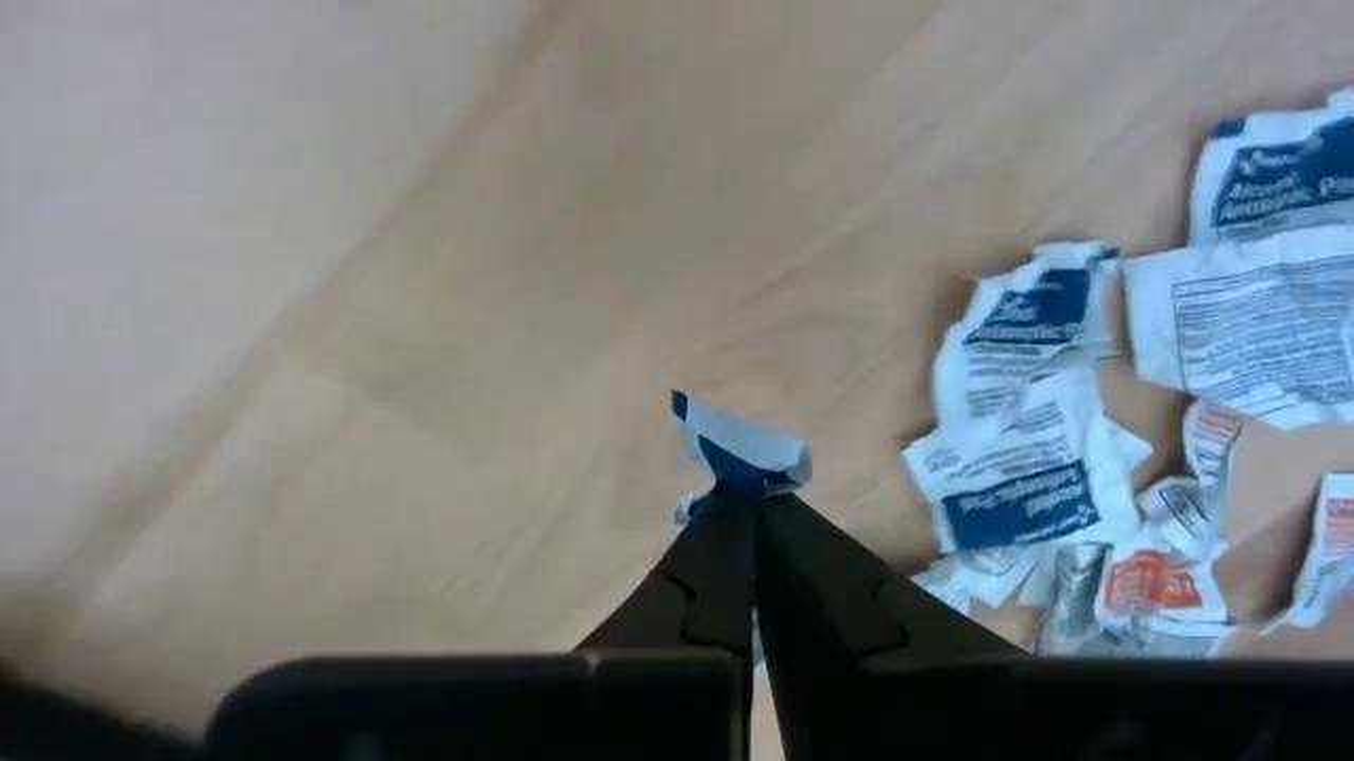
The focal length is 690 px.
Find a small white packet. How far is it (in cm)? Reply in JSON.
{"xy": [1022, 487], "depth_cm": 17.1}
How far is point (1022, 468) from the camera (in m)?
0.169
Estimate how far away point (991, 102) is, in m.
0.133
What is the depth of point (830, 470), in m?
0.170
